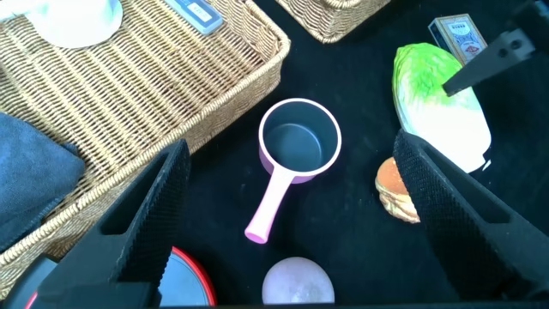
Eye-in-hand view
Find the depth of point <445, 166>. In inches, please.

Relative to the camera, point <445, 166> sits at a depth of 3.6 inches.

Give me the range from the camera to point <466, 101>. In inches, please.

Relative to the camera, point <466, 101> sits at a depth of 12.5 inches.

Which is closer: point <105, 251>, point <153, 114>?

Measured from the camera, the closer of point <105, 251> and point <153, 114> is point <105, 251>.

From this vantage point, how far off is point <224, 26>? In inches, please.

Measured from the camera, point <224, 26> is 14.7 inches away.

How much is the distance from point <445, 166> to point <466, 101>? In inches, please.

Between point <445, 166> and point <466, 101>, the distance is 11.3 inches.

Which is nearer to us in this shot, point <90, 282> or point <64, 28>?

Comparing point <90, 282> with point <64, 28>, the nearer to the camera is point <90, 282>.

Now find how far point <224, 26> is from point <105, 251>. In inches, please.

From point <105, 251> to point <224, 26> it is 14.4 inches.

